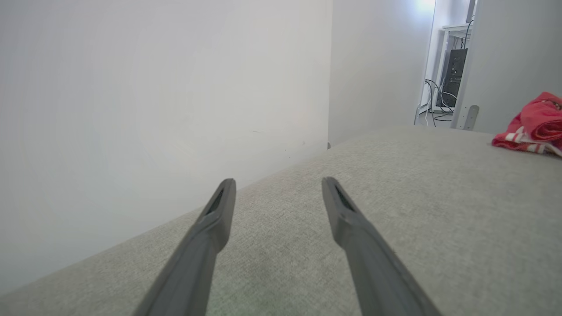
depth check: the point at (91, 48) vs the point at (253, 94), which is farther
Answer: the point at (253, 94)
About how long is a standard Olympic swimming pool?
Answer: 50 meters
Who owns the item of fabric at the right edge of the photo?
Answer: The photo can't tell me who owns it.
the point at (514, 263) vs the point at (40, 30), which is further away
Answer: the point at (40, 30)
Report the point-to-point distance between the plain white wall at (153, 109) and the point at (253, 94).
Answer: roughly 7.0 inches
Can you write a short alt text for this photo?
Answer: Two dark gripper fingers reach over a mostly bare gray surface beside a pale wall, with a bundle of cloth off to the right.
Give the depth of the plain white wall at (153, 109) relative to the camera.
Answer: roughly 12.3 inches
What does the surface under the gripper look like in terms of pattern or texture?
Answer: It is a grayish, finely speckled surface with no bold pattern.
